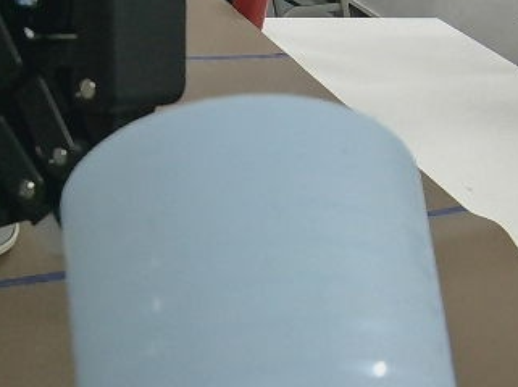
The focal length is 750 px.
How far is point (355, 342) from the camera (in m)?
0.128
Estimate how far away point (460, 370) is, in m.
0.617
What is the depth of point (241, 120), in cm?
14.1
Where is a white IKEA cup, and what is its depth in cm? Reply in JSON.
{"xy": [265, 368], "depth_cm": 12.5}
